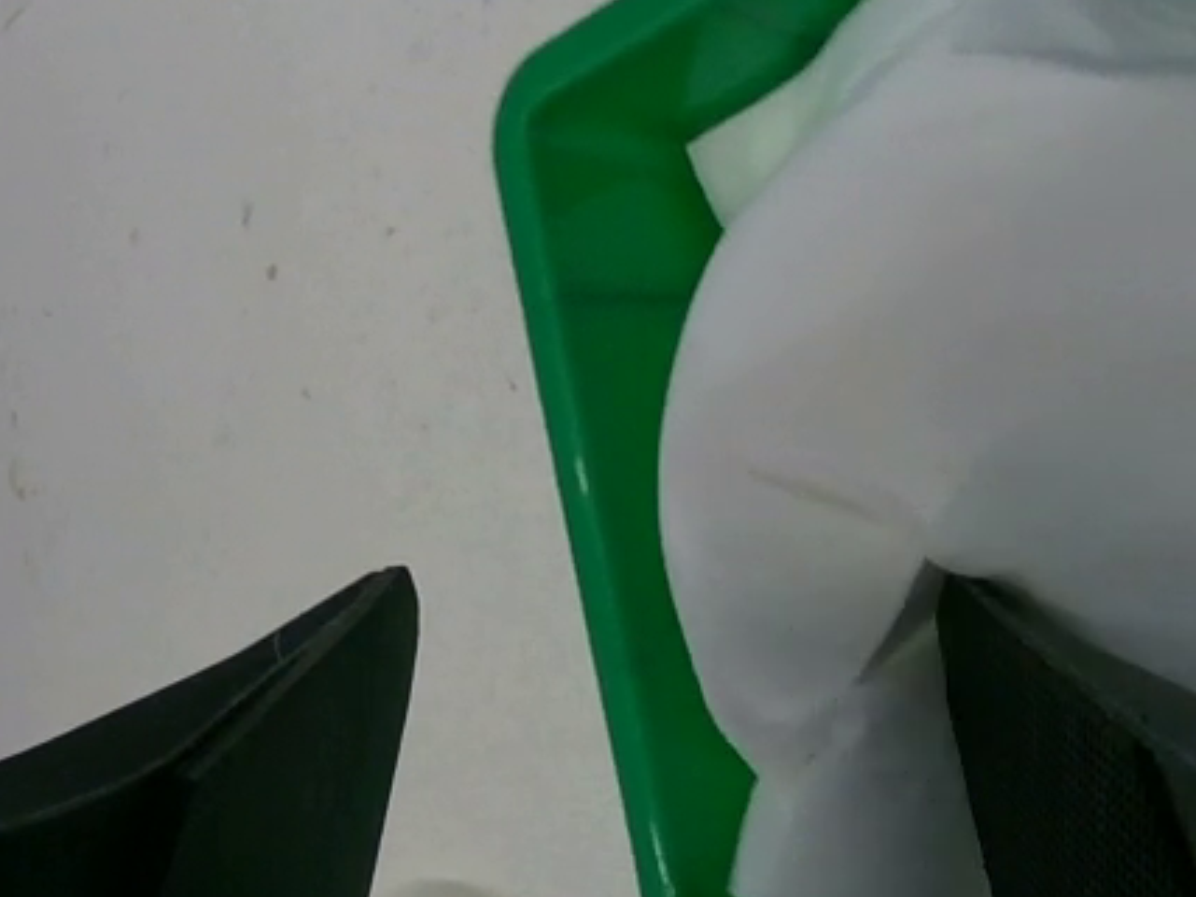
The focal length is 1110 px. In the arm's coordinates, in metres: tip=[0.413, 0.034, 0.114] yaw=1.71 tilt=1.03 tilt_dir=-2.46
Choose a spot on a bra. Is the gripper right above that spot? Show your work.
Bra: at (1107, 292)
Where the gripper would land: (744, 541)
Offset right in the image ≈ 0.049 m
Offset up in the image ≈ 0.034 m
Image right, in the arm's axes = (cos(yaw), sin(yaw)) = (cos(1.71), sin(1.71)) = (-0.139, 0.990)
Image up, in the arm's axes = (-sin(yaw), cos(yaw)) = (-0.990, -0.139)
Move = offset right × image right + offset up × image up = 0.049 × (-0.139, 0.990) + 0.034 × (-0.990, -0.139) = (-0.040, 0.044) m
Goal = tip + move = (0.413, 0.034) + (-0.040, 0.044) = (0.373, 0.078) m
Length of the move = √((-0.040)² + 0.044²) = 0.059 m
Lined up (within 0.02 m)? 0.059 ≥ 0.02, so no
